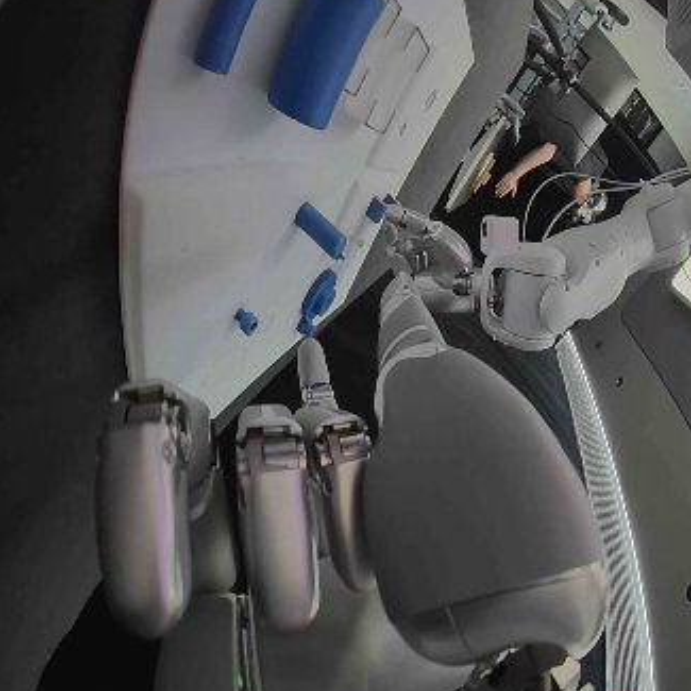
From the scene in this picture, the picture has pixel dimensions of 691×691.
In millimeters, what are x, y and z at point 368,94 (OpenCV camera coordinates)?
(11, -135, 168)

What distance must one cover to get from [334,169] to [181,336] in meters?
0.153

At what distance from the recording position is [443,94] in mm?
295

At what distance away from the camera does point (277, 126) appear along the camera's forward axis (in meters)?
0.142

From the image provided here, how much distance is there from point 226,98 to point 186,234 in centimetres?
5.2

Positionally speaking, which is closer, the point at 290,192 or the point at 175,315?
the point at 175,315

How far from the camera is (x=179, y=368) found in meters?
0.169

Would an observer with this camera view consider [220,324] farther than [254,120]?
Yes

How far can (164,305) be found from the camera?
5.16 inches

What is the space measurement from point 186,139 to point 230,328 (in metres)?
0.121

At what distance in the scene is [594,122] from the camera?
3.307 ft

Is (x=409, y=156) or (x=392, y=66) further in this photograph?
(x=409, y=156)

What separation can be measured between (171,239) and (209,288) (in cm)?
4.5

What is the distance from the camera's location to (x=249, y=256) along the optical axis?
0.179 m

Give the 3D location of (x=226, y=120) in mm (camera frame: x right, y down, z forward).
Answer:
(-56, -82, 113)

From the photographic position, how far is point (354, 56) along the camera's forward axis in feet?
0.355

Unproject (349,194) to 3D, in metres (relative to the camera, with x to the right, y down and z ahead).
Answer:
(0.002, -0.120, 0.274)

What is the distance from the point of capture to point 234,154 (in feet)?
0.427

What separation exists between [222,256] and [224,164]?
0.136 feet

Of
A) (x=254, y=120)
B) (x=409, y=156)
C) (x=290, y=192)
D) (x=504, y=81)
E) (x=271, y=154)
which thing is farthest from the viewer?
(x=504, y=81)

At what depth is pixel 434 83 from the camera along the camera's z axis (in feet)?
0.838

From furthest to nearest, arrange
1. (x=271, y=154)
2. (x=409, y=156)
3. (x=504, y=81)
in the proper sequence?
1. (x=504, y=81)
2. (x=409, y=156)
3. (x=271, y=154)

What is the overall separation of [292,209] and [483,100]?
57.2 centimetres
